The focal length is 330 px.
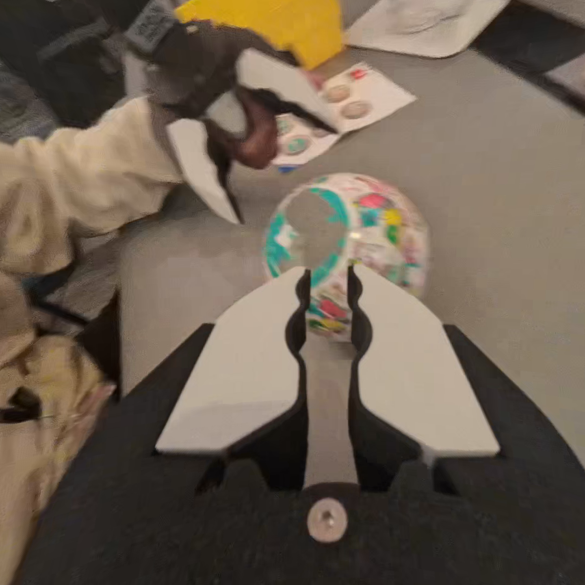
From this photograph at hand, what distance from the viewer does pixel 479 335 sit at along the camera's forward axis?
0.845 ft

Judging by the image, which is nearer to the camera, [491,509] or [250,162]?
[491,509]

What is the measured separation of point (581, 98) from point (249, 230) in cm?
41.5

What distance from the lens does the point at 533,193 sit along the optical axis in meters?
0.302

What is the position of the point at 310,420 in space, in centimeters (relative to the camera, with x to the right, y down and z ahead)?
(1.7, 11.0, 27.7)

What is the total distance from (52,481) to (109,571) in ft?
1.412

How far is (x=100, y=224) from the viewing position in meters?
0.473

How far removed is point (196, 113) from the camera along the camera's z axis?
0.268 metres

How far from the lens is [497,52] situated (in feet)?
1.388

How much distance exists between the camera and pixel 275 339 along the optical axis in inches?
3.54

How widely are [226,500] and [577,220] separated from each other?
0.364 m

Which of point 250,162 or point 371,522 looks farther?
point 250,162

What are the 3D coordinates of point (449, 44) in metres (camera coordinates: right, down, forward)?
(0.234, -0.367, 0.462)

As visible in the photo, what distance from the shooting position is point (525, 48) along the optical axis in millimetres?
406

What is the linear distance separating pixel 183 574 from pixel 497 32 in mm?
652

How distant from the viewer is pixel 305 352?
31.0 cm

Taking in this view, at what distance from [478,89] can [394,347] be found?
47.3cm

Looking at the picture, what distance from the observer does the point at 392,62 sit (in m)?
0.493

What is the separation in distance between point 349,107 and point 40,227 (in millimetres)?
440

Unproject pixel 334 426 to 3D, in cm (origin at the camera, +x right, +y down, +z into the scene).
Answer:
(3.6, 11.2, 26.8)
